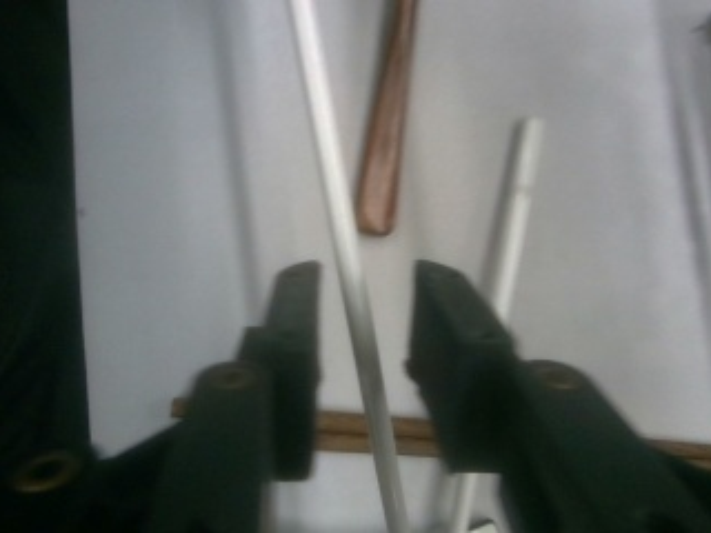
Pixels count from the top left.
Input: please estimate depth for the brown chopstick at (354, 431)
Options: 17.8 cm | 9.0 cm | 2.3 cm | 4.5 cm
Output: 17.8 cm
Input: please estimate depth for the spot at (436, 56)
Options: 6.5 cm | 11.3 cm | 34.5 cm | 19.7 cm
Output: 19.7 cm
Input: please estimate depth for the spot at (521, 49)
Options: 71.0 cm | 46.8 cm | 30.8 cm | 20.3 cm
Output: 20.3 cm
Input: please estimate depth for the spot at (92, 109)
Options: 8.5 cm | 17.5 cm
Output: 17.5 cm
Input: please estimate depth for the spot at (654, 396)
Options: 10.0 cm | 5.0 cm | 20.0 cm
Output: 20.0 cm
